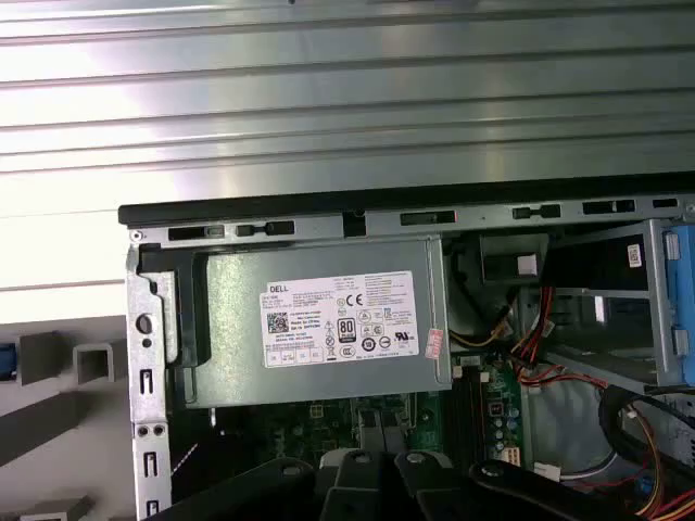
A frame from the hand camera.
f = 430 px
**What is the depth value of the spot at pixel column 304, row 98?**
379mm

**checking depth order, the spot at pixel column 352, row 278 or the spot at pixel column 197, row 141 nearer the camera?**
the spot at pixel column 352, row 278

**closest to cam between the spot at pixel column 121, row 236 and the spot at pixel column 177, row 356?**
the spot at pixel column 177, row 356

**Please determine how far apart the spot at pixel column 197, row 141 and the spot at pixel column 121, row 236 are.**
106mm

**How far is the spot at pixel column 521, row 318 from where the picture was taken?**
364mm

